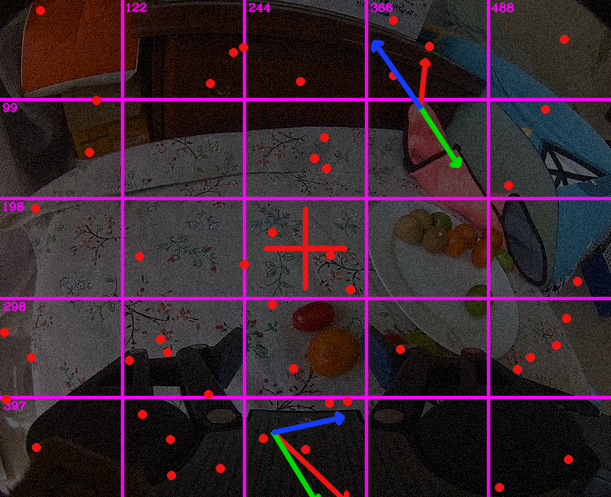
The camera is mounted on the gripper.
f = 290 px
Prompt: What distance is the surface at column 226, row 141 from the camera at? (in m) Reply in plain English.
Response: Looks like 0.265 m.

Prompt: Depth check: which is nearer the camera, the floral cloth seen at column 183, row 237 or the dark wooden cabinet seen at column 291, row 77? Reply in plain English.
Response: The floral cloth sits closer.

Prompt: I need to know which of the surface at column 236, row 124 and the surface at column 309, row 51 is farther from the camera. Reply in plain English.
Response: The surface at column 236, row 124 lies farther out.

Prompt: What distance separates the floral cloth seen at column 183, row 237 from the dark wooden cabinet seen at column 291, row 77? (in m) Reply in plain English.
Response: They're about 0.202 m apart.

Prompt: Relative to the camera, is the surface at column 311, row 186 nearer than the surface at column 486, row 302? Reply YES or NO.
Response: NO

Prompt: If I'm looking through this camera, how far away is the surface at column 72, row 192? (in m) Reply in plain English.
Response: Approximately 0.204 m.

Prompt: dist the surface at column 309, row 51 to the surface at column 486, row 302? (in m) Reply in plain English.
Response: Somewhere around 0.305 m.

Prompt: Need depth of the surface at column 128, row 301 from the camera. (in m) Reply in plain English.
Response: Around 0.179 m.

